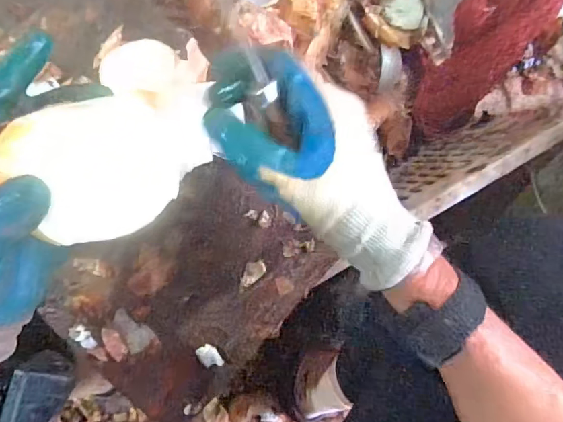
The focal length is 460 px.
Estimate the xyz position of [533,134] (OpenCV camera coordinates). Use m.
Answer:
(0.252, -0.078, 0.460)

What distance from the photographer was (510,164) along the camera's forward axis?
44.1 centimetres

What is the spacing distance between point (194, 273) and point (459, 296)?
0.210m

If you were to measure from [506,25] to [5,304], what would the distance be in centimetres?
48.5

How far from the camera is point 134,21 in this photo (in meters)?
0.365

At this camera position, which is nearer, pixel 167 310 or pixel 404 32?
pixel 167 310

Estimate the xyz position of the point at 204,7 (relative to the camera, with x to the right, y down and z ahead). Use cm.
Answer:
(-8.3, -21.7, 47.7)

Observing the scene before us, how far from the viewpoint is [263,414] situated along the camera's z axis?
0.702 metres

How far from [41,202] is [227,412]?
573 mm

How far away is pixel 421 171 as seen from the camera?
0.548 meters

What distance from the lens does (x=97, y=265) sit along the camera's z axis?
0.373 metres

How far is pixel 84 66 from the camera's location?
14.13 inches

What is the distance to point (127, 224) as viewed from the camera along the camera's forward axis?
256mm

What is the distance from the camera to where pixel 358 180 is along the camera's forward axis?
0.267 meters

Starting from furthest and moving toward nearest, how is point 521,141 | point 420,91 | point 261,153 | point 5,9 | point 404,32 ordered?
point 420,91 → point 404,32 → point 521,141 → point 5,9 → point 261,153

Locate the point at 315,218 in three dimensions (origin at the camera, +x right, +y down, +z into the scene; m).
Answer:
(0.019, 0.004, 0.259)

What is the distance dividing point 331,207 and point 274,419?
54.8cm

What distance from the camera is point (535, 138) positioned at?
0.450 m

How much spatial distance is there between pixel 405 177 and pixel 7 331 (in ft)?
1.443

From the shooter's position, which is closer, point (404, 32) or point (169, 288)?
point (169, 288)

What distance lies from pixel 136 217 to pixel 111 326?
16.2 cm

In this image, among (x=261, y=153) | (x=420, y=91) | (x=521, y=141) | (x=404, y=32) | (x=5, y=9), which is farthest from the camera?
(x=420, y=91)

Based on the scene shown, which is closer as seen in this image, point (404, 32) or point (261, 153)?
point (261, 153)
